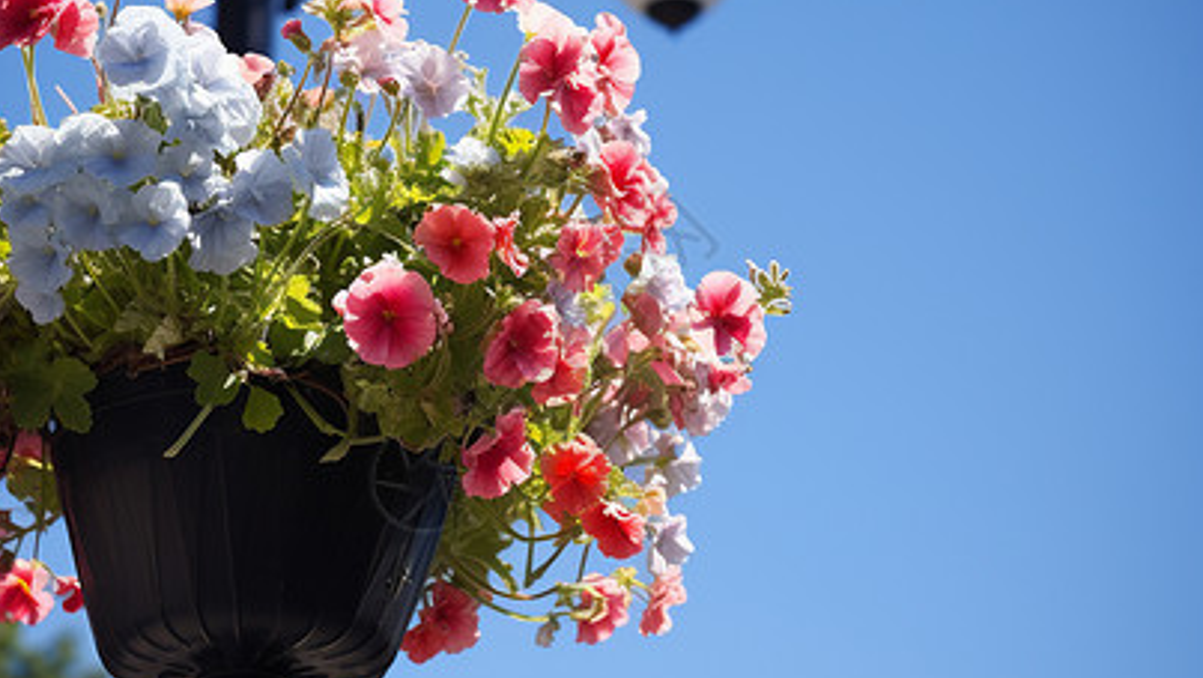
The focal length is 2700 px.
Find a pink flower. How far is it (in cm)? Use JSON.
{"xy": [389, 315], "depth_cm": 185.7}
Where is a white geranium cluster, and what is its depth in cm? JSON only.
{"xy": [156, 165], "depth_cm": 186.0}
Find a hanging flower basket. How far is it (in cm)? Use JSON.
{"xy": [243, 542], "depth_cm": 190.6}
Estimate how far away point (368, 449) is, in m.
1.95
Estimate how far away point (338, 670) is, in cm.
199.8
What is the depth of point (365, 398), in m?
1.89
